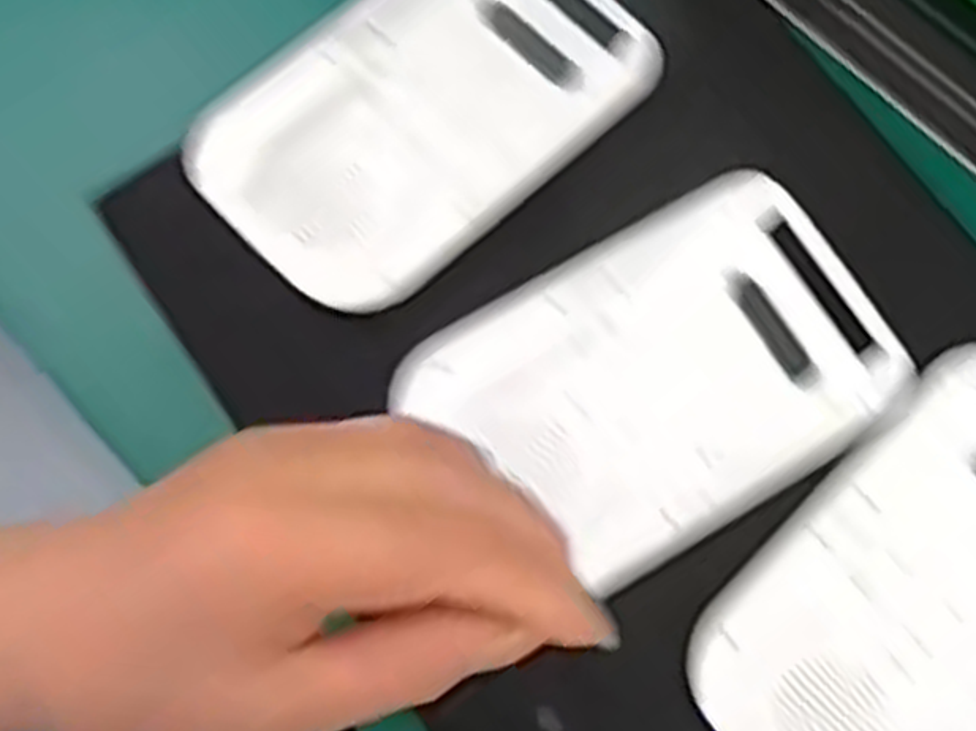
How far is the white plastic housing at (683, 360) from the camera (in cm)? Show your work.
Opposite edges: (389, 410), (770, 178)
Real size ≈ 15.0 cm
Apparent size = sqrt((770 - 389)^2 + (410 - 178)^2) = 446 px
Focal length ≈ 1240 px
Depth = focal length * real size / apparent size = 1240 * 15.0 / 446 = 41.7 cm
